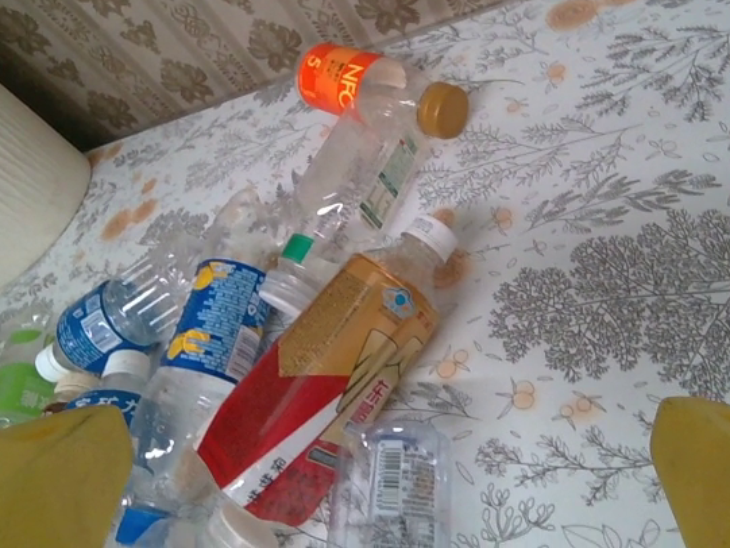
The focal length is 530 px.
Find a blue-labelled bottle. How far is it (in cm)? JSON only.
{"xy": [211, 352], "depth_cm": 32.5}
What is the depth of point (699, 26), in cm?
35.7
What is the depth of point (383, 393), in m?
0.285
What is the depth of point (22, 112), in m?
0.606
